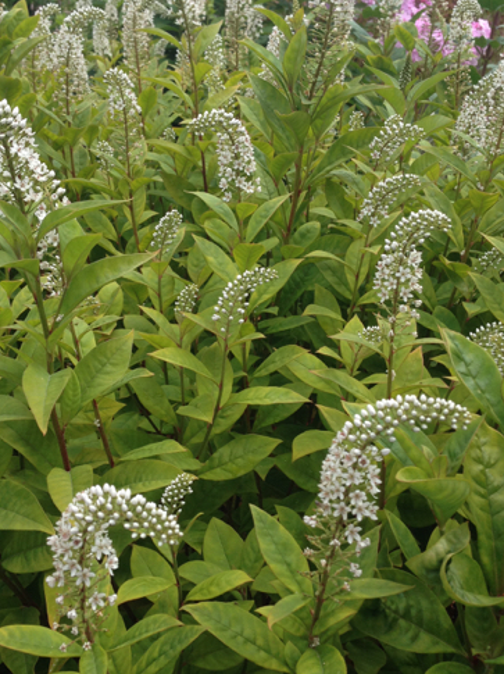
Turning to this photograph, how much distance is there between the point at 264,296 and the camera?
2.30 metres

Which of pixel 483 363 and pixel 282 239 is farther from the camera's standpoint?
pixel 282 239

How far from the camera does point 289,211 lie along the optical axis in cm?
292

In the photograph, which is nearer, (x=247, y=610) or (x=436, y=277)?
(x=247, y=610)

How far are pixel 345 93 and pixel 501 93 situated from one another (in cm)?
120

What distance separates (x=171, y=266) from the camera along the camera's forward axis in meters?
3.13

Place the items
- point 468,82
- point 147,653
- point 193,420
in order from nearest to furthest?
point 147,653, point 193,420, point 468,82

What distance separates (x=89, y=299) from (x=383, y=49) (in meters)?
3.84

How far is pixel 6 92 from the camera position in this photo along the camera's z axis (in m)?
2.72

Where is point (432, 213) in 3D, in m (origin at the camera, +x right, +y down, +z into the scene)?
(0.56, -0.39, 1.93)

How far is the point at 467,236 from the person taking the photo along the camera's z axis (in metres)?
3.01

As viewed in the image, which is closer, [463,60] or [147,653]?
[147,653]

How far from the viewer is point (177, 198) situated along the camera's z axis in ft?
10.7

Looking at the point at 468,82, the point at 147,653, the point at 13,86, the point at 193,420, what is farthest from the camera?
the point at 468,82

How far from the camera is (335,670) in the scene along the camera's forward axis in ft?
4.64

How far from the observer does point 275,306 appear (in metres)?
2.64

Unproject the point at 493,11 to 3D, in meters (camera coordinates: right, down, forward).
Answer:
(2.50, -3.37, 6.39)

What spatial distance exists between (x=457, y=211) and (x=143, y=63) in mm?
2866

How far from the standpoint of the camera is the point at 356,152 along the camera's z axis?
277 cm

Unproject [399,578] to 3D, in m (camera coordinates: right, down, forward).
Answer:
(0.37, 0.61, 1.57)

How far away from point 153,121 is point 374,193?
1.91 meters

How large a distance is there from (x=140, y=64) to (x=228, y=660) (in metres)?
4.19

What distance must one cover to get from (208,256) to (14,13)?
76.7 inches
